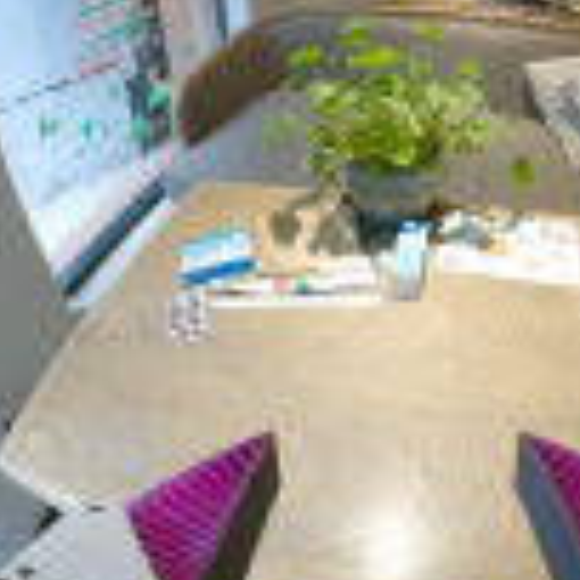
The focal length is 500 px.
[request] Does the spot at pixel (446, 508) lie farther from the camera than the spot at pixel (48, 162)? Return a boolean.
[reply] False
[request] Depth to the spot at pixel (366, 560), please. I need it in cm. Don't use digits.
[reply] Forty centimetres.
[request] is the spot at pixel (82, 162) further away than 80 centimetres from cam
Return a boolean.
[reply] True
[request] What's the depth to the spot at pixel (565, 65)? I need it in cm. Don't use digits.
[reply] One hundred twenty-two centimetres.
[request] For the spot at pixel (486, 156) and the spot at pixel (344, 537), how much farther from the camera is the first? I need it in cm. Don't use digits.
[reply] Eighty-five centimetres.
